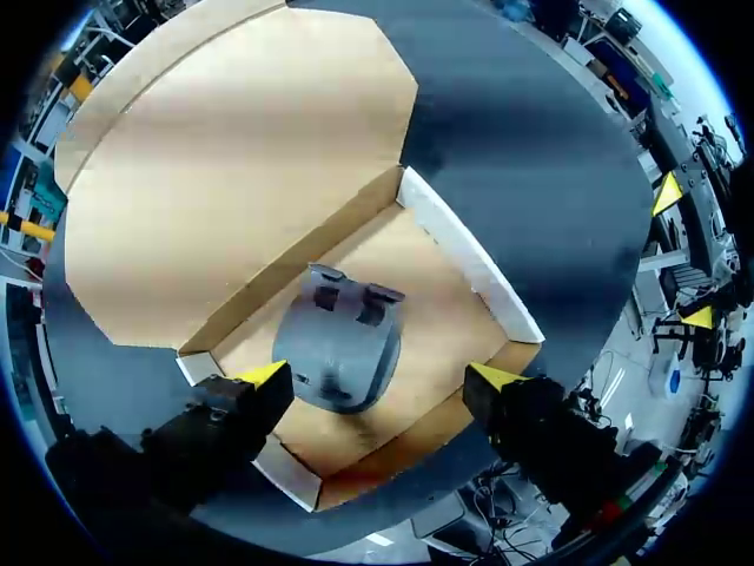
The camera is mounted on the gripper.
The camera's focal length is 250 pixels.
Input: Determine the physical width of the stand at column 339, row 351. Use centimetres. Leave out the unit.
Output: 7.8
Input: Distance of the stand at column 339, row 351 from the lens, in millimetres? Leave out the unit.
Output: 137
